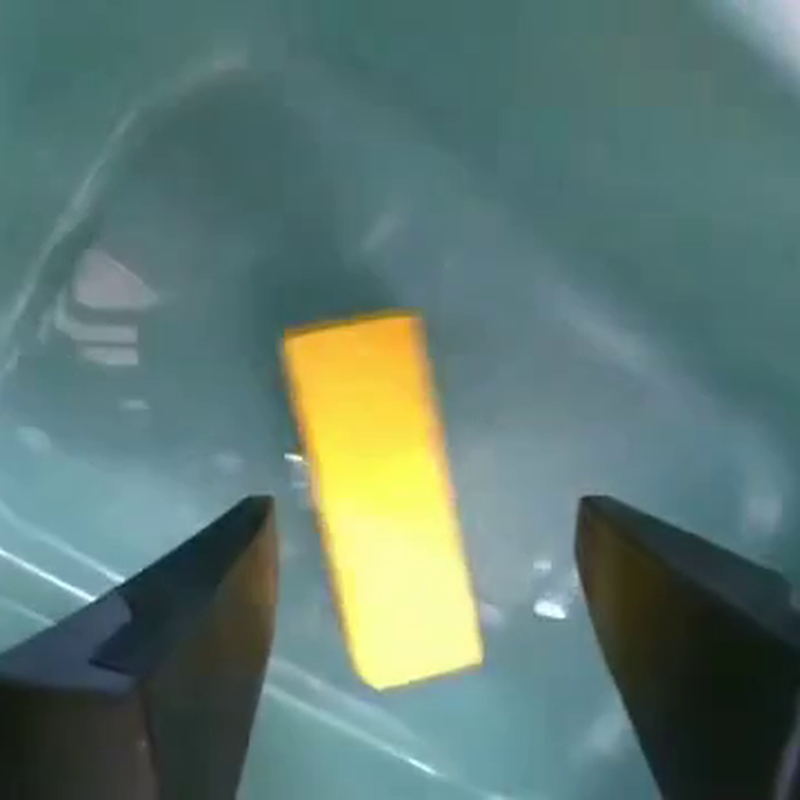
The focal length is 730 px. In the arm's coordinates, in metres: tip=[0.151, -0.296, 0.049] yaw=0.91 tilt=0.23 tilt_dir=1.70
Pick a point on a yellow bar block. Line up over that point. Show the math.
Yellow bar block: at (385, 501)
Spot straight below the gripper: (400, 469)
Gap right in the picture ≈ -0.003 m
Gap up in the picture ≈ -0.006 m
Picture right, in the arm's axes = (cos(yaw), sin(yaw)) = (cos(0.91), sin(0.91)) = (0.614, 0.790)
Picture up, in the arm's axes = (-sin(yaw), cos(yaw)) = (-0.790, 0.614)
Move = gap right × picture right + gap up × picture up = -0.003 × (0.614, 0.790) + (-0.006) × (-0.790, 0.614) = (0.003, -0.006) m
Target = tip + move = (0.151, -0.296) + (0.003, -0.006) = (0.154, -0.302) m
Distance to move = √(0.003² + (-0.006)²) = 0.007 m
Lined up to begin with (within 0.02 m)? 0.007 < 0.02, so yes
